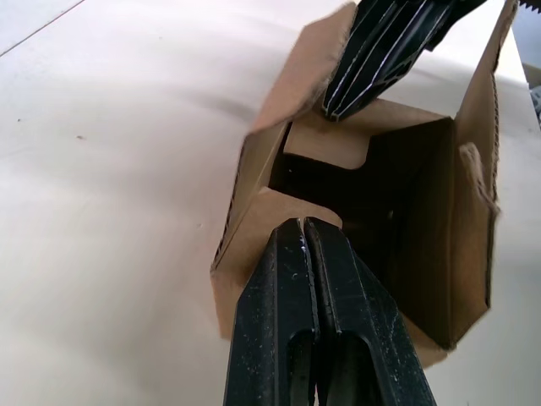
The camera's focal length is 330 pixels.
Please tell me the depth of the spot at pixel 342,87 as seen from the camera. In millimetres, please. Maybe 113 millimetres.
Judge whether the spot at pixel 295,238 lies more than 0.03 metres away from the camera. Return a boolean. true
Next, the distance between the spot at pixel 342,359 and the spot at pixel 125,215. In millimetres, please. Roughly 132 millimetres.
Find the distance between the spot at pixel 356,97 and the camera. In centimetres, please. That's 11.1 centimetres.
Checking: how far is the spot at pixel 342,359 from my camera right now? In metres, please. 0.059 metres, roughly.
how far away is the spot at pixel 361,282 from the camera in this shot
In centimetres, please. The spot at pixel 361,282 sits about 6.5 centimetres away.
